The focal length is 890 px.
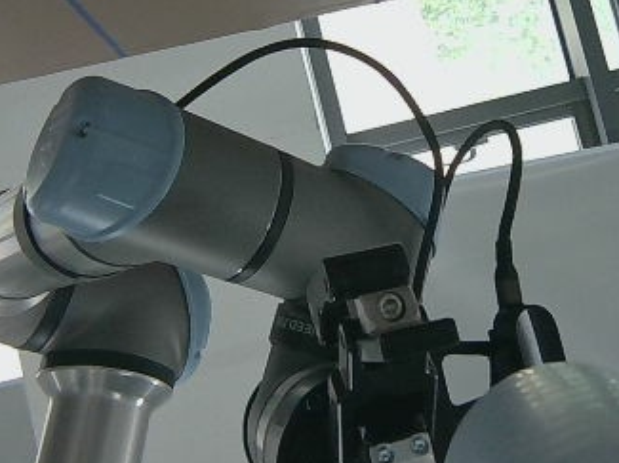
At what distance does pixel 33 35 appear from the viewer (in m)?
1.154

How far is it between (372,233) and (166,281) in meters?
0.197

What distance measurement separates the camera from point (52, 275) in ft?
1.677

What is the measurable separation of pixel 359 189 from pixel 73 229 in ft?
0.489

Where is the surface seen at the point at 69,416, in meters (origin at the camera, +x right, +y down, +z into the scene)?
(-0.152, 0.117, 0.597)

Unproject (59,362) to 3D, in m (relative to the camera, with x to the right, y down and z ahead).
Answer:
(-0.161, 0.084, 0.604)

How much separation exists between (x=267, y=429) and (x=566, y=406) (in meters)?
0.256

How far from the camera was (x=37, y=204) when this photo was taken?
0.405m

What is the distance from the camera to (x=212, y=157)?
43.4cm

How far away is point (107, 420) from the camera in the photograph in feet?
1.958

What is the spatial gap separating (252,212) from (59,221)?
3.52 inches

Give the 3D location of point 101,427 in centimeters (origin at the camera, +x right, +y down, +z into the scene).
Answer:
(-13.1, 12.4, 59.4)

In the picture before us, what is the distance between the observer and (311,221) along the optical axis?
0.457 m

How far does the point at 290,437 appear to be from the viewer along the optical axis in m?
0.379

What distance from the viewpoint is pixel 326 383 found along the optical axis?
1.230 ft

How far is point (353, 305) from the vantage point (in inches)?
11.80
